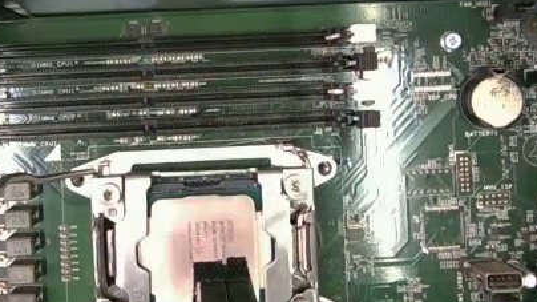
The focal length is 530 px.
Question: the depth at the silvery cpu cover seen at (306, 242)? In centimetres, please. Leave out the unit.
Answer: 19.5

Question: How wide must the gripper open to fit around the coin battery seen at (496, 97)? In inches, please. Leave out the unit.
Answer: 1.0

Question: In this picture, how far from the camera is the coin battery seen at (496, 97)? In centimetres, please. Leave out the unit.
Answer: 19.8

